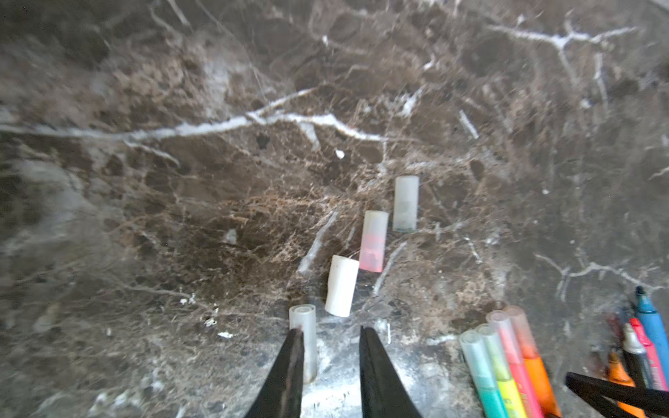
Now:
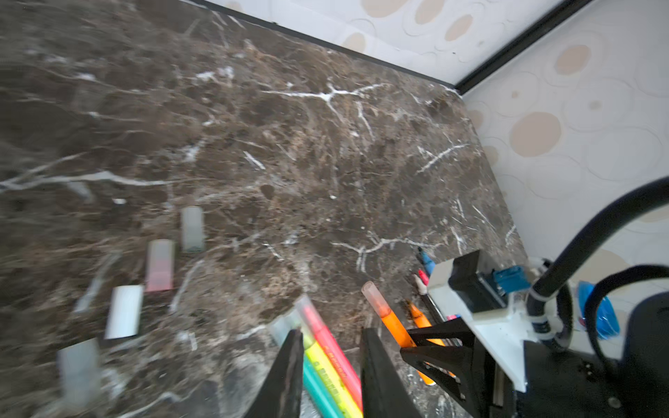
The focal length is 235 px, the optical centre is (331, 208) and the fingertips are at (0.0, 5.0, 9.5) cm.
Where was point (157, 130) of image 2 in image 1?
[379, 69]
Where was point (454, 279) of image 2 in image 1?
out of view
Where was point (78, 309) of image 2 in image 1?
[301, 269]
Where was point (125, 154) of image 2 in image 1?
[348, 95]
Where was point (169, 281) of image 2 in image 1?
[381, 263]
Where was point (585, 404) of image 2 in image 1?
out of view
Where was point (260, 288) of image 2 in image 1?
[455, 291]
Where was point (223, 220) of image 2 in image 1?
[430, 198]
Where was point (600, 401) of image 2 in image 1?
out of view
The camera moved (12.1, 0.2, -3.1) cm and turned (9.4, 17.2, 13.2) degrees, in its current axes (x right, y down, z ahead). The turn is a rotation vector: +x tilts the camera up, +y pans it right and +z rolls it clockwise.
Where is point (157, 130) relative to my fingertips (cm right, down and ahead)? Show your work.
Match in image 1: (379, 69)
Lens distortion: small
With the camera's turn undone = (379, 69) rotated by (-9.4, -17.2, -13.2) degrees = (281, 118)
Shift in x = 281 - 157 = 124 px
Pixels from centre = 281 - 331 = -50 px
Depth = (focal length * move right - pixels from centre * move ahead) / shift = (235 * 12.1 - (-50) * (-3.1)) / 124 = (2843.5 - 155) / 124 = 2688.5 / 124 = 21.7 cm
Right of the camera: about -16.1 cm
Down from the camera: about -6.8 cm
Offset = (right, down, depth) - fingertips = (-16.1, -6.8, 21.7) - (0.0, 5.0, 9.5) = (-16.1, -11.8, 12.2) cm
Is that point where the fingertips would close? no
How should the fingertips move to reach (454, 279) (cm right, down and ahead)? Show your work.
Match in image 1: out of view, so can't triangulate
Depth: about 16.7 cm
Right of the camera: about 8.8 cm
Down from the camera: about 4.7 cm
Offset = (right, down, depth) - fingertips = (8.8, 4.7, 16.7) - (0.0, 5.0, 9.5) = (8.8, -0.3, 7.2) cm
Is that point where the fingertips would close? no
